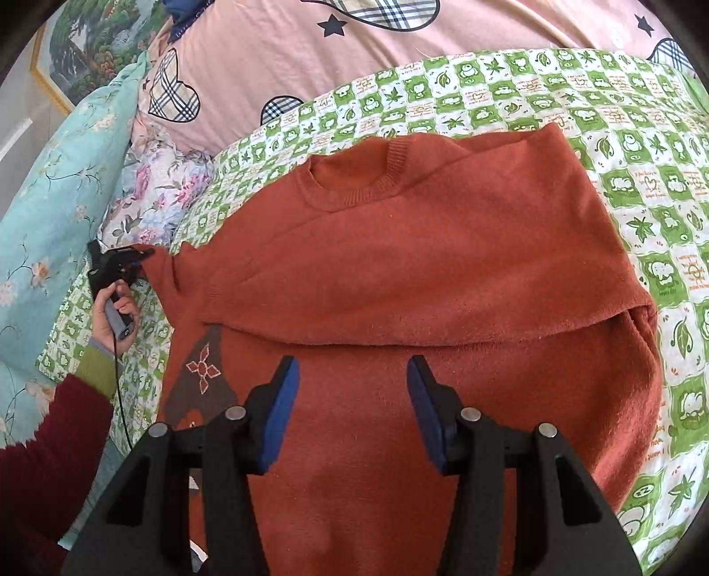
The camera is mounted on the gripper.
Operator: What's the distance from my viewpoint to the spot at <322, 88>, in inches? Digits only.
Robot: 16
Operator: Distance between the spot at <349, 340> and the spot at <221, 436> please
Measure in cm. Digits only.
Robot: 13
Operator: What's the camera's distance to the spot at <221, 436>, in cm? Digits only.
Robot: 6
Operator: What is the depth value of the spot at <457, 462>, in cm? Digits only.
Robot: 6
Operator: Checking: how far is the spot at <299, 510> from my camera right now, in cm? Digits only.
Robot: 13
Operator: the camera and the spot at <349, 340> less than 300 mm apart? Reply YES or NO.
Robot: YES
